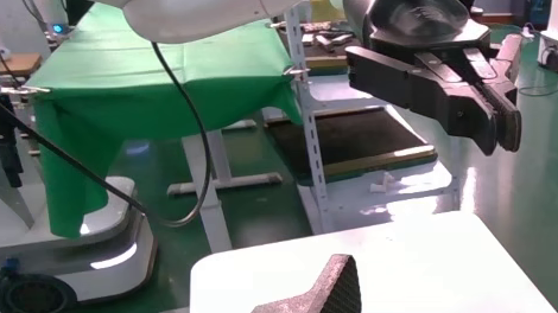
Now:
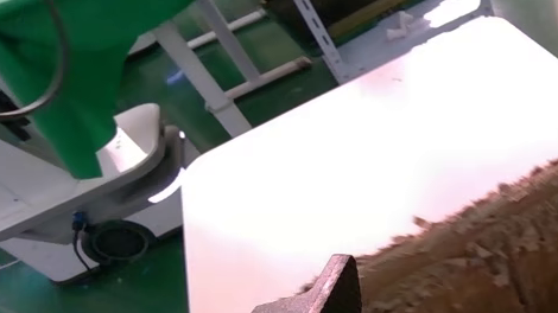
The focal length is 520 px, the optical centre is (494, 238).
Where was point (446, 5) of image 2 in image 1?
[423, 177]
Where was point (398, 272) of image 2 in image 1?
out of view
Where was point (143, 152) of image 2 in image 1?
[109, 221]
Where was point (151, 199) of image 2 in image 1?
[93, 265]
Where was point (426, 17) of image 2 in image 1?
[404, 181]
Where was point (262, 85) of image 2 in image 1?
[231, 187]
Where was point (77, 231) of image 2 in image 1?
[2, 277]
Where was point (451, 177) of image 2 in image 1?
out of view
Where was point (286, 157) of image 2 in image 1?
[288, 275]
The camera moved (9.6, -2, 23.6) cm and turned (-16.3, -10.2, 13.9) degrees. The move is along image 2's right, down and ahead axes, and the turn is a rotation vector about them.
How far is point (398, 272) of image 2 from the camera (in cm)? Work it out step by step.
Same point in image 1: out of view, so can't triangulate
Estimated depth ≈ 20.2 cm
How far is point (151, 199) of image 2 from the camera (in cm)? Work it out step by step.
Same point in image 1: (93, 265)
Lens distortion: small
Corrected for the turn = (93, 265) rotated by (16.3, 10.2, -13.9) degrees = (222, 198)
Parallax in x = 222 − 151 = 71 px
Pixels from centre = 222 − 494 = -272 px
Depth = (focal length × move right − pixels from centre × move ahead) ÷ parallax = (520 × 9.6 − (-272) × 23.6) ÷ 71 = (4992 − (-6419.2)) ÷ 71 = 11411.2 ÷ 71 = 160.7 cm
